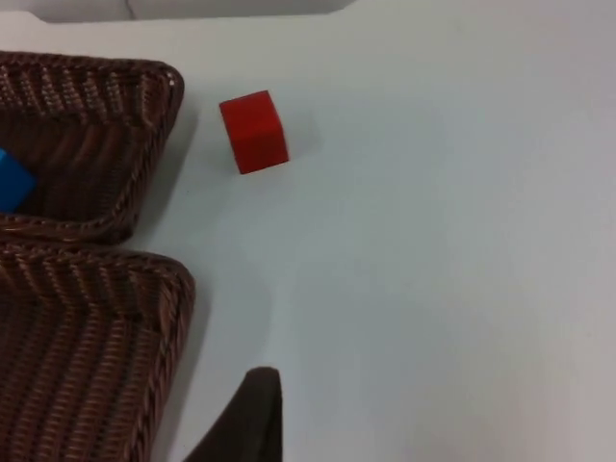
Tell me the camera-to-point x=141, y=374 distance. ~442 mm
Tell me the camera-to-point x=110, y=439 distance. ~416 mm
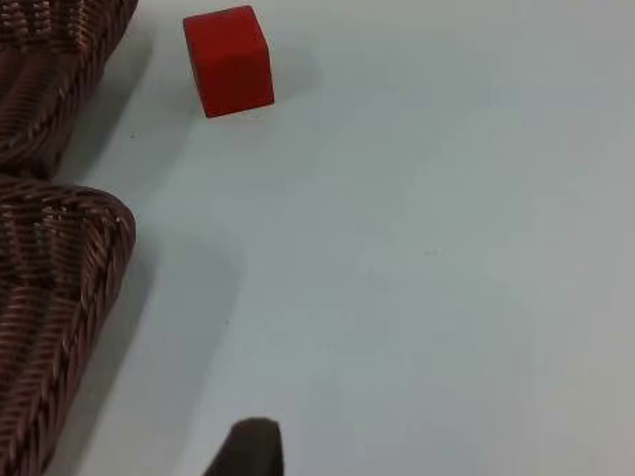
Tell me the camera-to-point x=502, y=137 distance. ~553 mm
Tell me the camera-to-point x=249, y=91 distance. ~576 mm
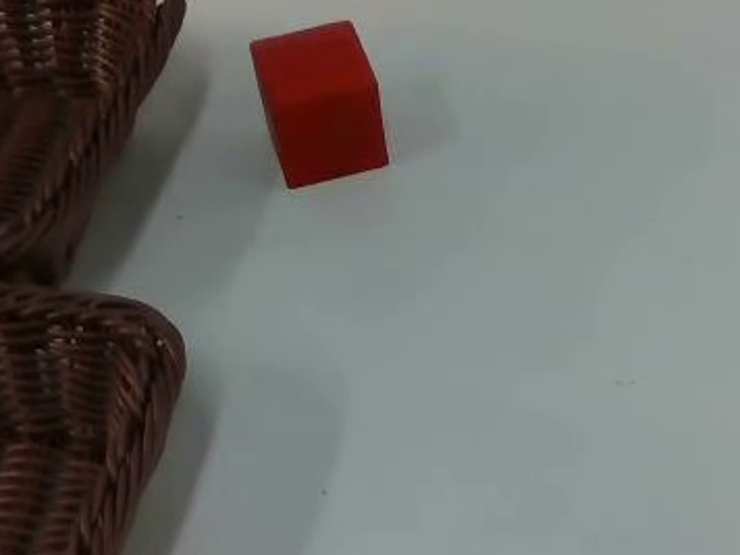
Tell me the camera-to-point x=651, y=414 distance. ~475 mm
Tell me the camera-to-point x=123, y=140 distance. ~553 mm
